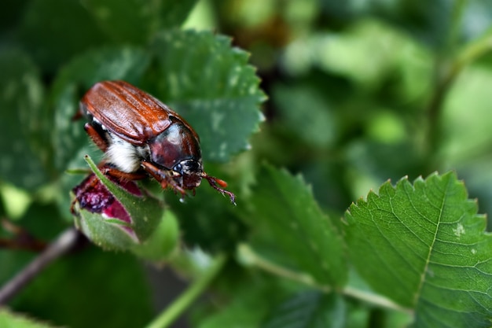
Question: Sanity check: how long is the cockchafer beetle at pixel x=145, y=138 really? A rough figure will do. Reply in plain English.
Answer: The longest measurement of the cockchafer beetle at pixel x=145, y=138 is around 3 cm.

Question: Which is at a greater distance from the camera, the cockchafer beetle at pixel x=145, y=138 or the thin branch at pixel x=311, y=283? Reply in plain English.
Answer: Of the cockchafer beetle at pixel x=145, y=138 and the thin branch at pixel x=311, y=283, the one sitting further away is the thin branch.

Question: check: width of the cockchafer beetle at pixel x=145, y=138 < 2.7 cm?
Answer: Yes

